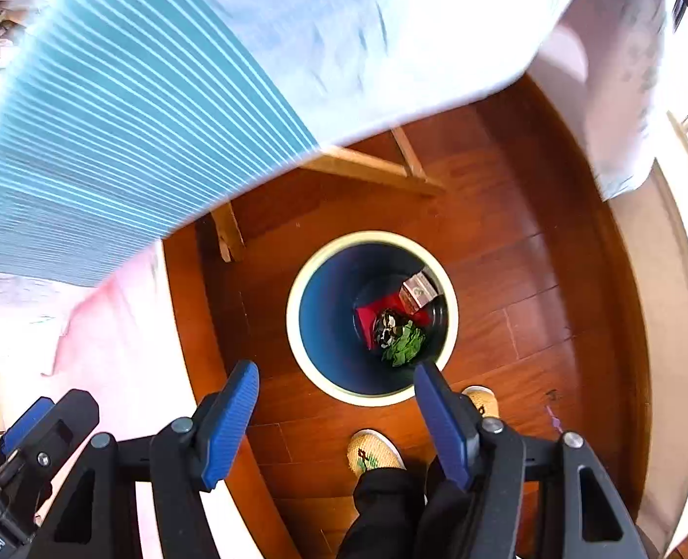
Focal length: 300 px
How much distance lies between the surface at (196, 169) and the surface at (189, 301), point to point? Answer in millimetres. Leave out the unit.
497
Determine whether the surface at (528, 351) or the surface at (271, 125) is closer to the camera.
surface at (271, 125)
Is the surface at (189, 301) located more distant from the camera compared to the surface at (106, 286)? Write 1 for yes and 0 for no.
1
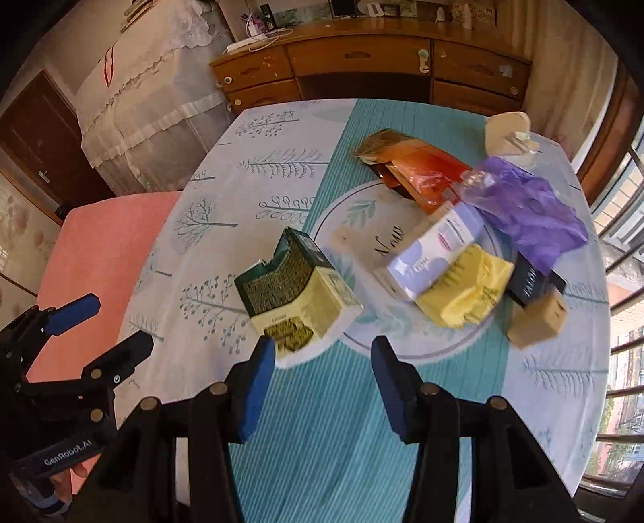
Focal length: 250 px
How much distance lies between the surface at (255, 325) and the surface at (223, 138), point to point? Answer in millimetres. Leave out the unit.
382
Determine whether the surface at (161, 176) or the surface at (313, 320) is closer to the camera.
surface at (313, 320)
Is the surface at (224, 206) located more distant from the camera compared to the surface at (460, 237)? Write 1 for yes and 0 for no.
1
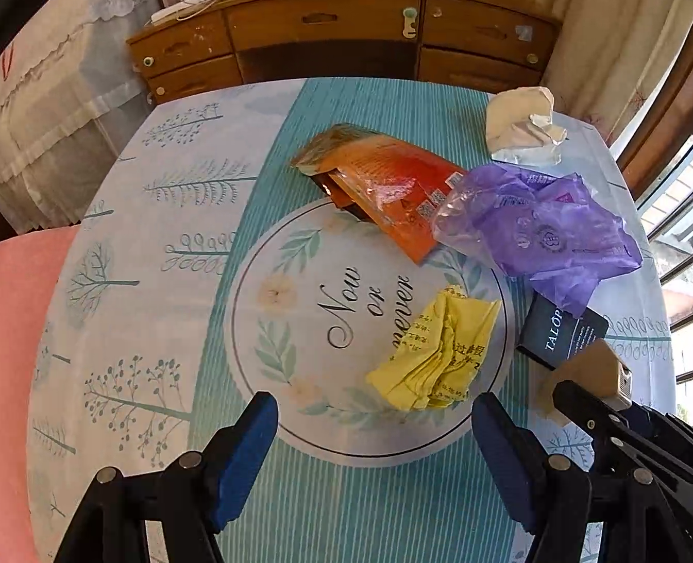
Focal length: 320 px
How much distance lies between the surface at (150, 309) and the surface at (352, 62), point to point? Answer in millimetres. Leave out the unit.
792
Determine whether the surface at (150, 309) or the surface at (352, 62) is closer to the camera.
surface at (150, 309)
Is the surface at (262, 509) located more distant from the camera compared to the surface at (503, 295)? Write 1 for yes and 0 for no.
0
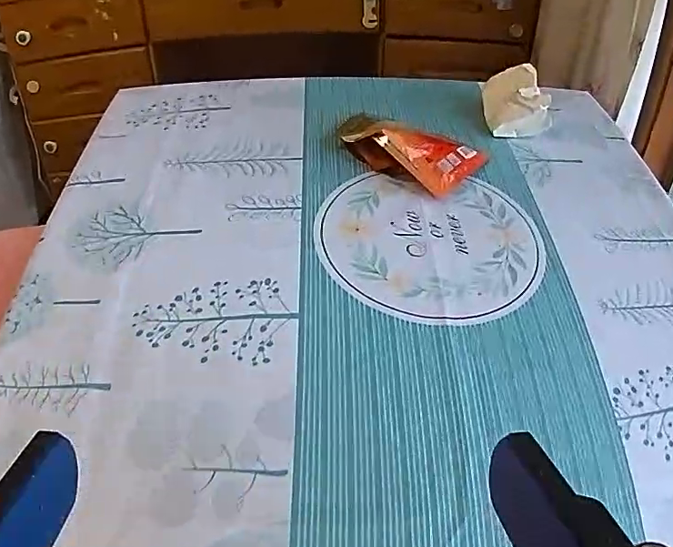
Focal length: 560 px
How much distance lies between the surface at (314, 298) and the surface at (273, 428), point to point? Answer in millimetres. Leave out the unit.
116
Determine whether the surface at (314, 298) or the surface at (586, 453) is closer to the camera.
surface at (586, 453)
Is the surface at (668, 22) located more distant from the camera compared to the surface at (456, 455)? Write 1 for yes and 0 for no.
1
